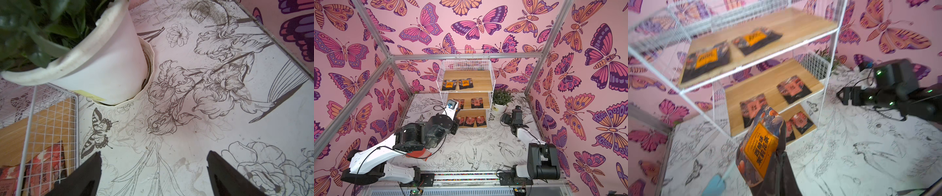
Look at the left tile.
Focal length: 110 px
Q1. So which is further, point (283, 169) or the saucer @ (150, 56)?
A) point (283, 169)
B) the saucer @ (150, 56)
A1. B) the saucer @ (150, 56)

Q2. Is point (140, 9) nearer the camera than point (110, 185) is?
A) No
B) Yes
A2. A) No

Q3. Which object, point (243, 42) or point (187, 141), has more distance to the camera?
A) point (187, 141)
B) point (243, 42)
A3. B) point (243, 42)

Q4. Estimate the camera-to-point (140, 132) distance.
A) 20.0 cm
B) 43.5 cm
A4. A) 20.0 cm

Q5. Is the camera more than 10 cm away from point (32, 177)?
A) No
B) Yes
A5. B) Yes

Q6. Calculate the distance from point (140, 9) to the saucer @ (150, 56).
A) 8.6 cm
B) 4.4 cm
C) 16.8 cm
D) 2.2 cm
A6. C) 16.8 cm

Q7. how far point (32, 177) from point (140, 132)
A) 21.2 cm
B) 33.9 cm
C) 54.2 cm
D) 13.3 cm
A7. A) 21.2 cm

